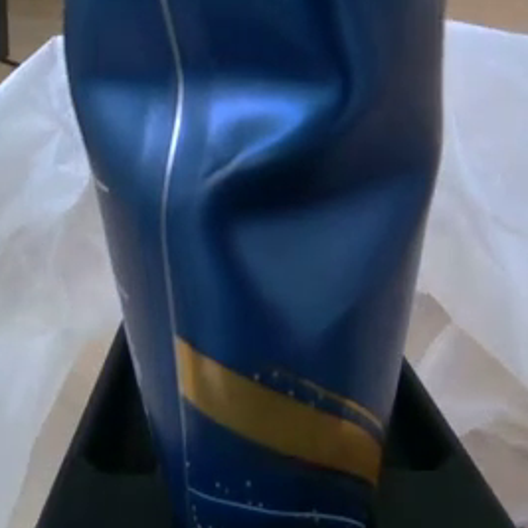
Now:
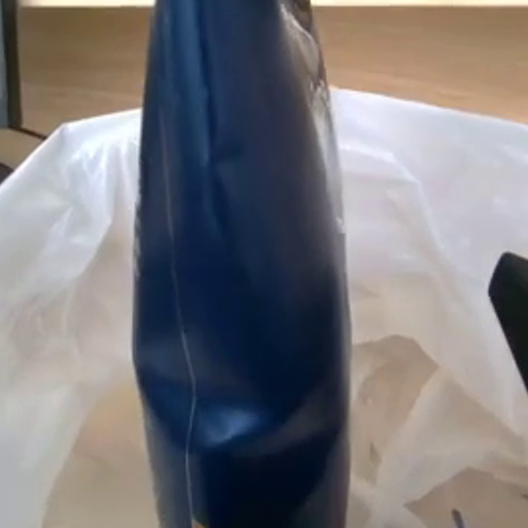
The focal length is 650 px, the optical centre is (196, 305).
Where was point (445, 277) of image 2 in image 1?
[472, 221]
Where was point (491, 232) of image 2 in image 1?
[527, 171]
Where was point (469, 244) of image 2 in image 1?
[502, 184]
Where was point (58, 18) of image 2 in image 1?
out of view
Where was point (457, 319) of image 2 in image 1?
[480, 268]
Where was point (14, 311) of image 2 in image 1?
out of view
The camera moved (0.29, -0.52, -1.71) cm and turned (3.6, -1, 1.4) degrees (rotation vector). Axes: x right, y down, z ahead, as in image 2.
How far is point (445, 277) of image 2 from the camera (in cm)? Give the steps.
In image 1: (472, 221)
Lens distortion: small
Corrected for the turn = (472, 221) rotated by (-3.6, 1, -1.4) degrees = (482, 255)
Disparity in x = 482 − 445 = 37 px
Pixels from centre = 482 − 196 = 286 px
Depth = (focal length × move right − pixels from centre × move ahead) ÷ disparity = (650 × 0.29 − 286 × (-1.71)) ÷ 37 = (188.5 − (-489.06)) ÷ 37 = 677.56 ÷ 37 = 18.3 cm
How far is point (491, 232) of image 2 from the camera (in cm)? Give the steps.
In image 1: (527, 171)
Lens distortion: small
Corrected for the turn = (527, 171) rotated by (-3.6, 1, -1.4) degrees = (535, 204)
Disparity in x = 535 − 491 = 44 px
Pixels from centre = 535 − 196 = 339 px
Depth = (focal length × move right − pixels from centre × move ahead) ÷ disparity = (650 × 0.29 − 339 × (-1.71)) ÷ 44 = (188.5 − (-579.69)) ÷ 44 = 768.19 ÷ 44 = 17.5 cm
